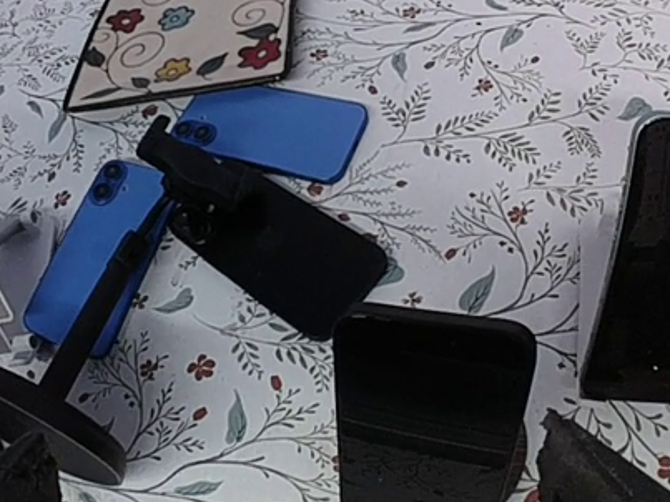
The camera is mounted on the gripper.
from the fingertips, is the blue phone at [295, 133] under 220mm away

nope

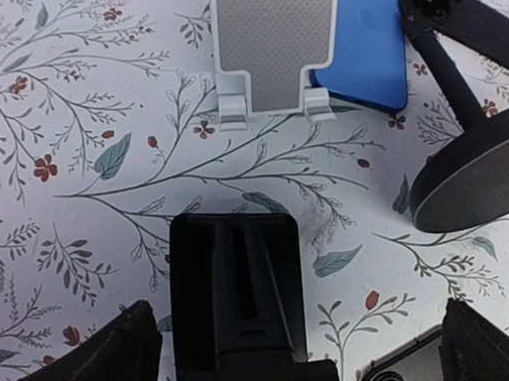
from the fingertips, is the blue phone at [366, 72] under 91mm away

nope

